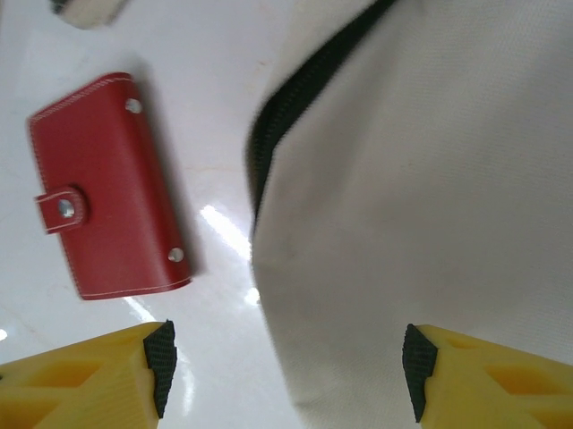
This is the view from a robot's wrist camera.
### farther from camera: the point at (421, 219) or the red snap wallet near (107, 210)?
A: the point at (421, 219)
B: the red snap wallet near (107, 210)
B

### Need depth of the point at (508, 262) from the camera.
A: 129 millimetres
B: 239 millimetres
C: 442 millimetres
D: 70 millimetres
A

### Who's farther from the camera here, the point at (297, 125) or the point at (244, 381)?
A: the point at (244, 381)
B: the point at (297, 125)
A

